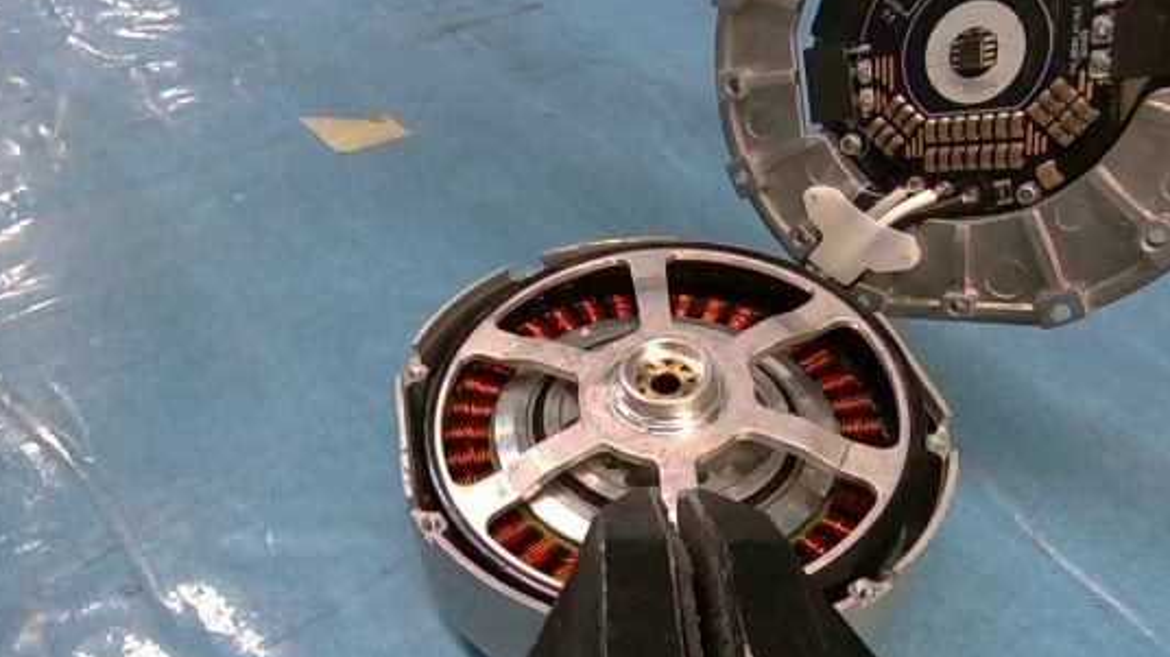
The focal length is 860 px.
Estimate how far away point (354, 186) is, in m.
0.250
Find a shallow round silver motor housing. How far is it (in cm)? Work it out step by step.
Pixel: (677, 367)
Opposite edges: (405, 477), (944, 404)
Span in pixels = √((944 − 405)² + (477 − 404)²) = 544 px
Actual span ≈ 8.7 cm
Depth = focal length × actual span / span in pixels = 860 × 8.7 / 544 = 13.8 cm
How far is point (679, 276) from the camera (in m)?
0.165
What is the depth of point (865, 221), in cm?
15.1
